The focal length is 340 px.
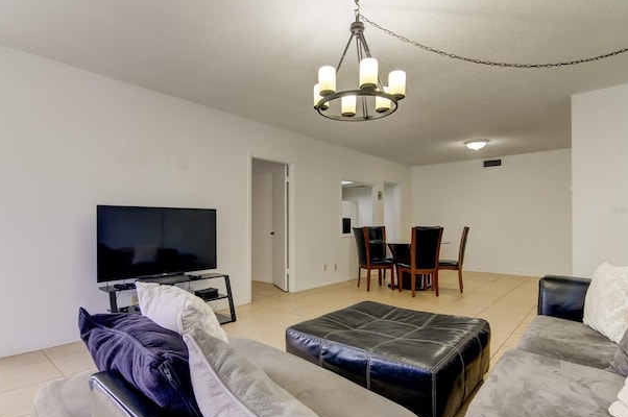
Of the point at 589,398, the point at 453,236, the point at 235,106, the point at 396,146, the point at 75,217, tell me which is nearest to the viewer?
the point at 589,398

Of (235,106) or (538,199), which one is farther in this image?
(538,199)

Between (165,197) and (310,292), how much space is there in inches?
100

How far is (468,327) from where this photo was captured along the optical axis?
212 centimetres

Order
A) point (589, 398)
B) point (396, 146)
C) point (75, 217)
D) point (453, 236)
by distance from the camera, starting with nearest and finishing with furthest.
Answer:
point (589, 398), point (75, 217), point (396, 146), point (453, 236)

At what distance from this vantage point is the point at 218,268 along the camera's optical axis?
13.3ft

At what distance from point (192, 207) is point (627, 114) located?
4575 millimetres

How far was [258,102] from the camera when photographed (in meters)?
3.81

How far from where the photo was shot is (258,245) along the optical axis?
5946 mm

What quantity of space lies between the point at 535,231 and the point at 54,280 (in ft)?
24.4

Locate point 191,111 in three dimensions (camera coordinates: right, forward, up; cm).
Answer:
(-138, 382, 110)

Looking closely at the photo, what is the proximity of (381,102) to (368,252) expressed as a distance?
3333 mm

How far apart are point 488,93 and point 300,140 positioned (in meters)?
2.62

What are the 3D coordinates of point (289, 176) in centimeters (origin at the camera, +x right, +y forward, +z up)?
(-37, 509, 48)

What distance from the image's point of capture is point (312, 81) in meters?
3.26

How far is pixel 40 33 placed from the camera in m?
2.46

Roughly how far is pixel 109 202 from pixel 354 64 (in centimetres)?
256

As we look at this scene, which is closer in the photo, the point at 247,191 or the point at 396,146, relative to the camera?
the point at 247,191

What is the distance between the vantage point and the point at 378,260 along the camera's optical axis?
573 centimetres

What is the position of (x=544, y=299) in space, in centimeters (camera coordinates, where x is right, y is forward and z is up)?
(166, 245, -66)

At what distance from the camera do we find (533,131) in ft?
16.5

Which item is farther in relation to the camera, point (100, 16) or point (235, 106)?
point (235, 106)

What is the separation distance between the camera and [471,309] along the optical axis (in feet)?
13.3
